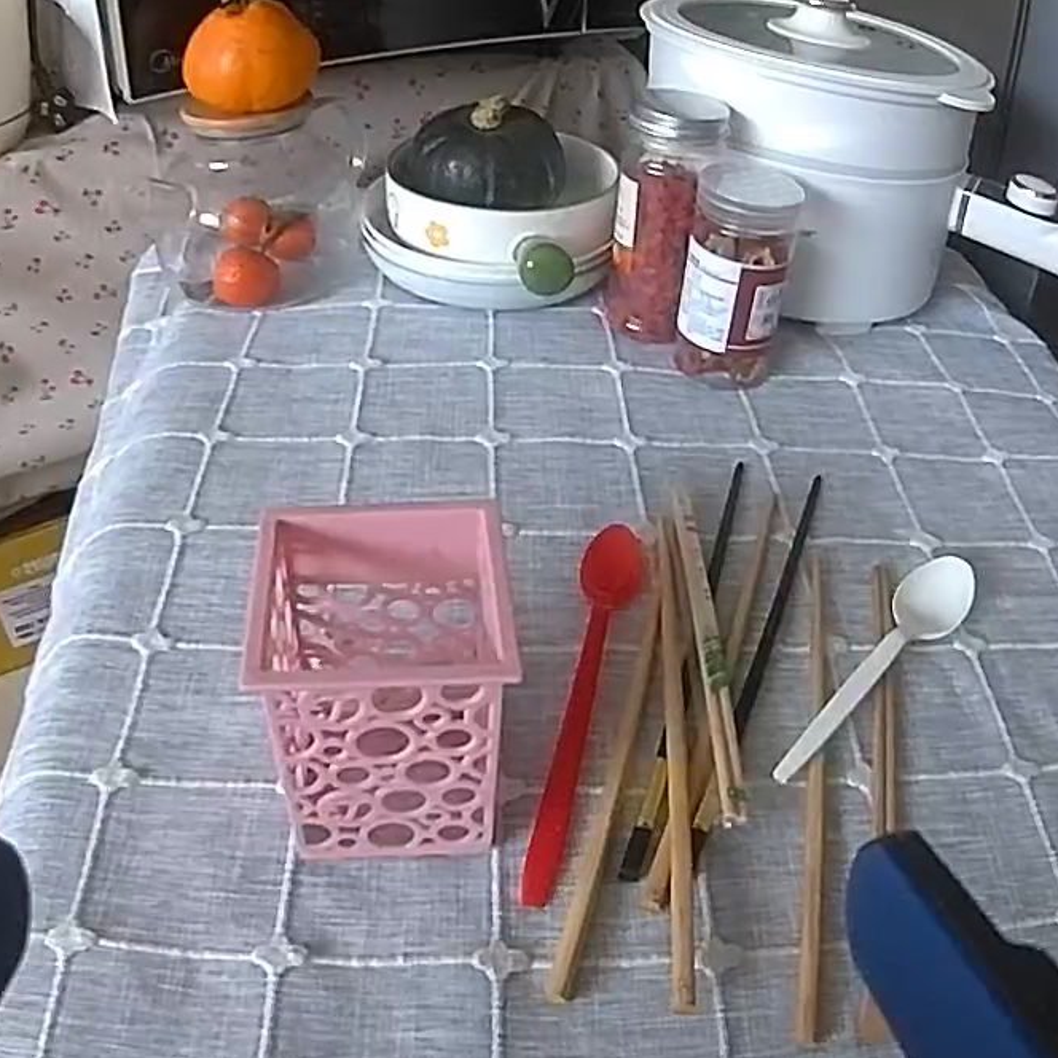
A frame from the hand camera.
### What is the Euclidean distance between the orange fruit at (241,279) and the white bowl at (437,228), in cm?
12.6 centimetres

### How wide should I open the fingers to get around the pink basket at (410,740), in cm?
7.4 centimetres

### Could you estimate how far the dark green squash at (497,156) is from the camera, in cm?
55.1 centimetres

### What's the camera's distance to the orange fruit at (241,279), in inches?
22.9 inches

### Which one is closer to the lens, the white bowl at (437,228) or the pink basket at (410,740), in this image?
the pink basket

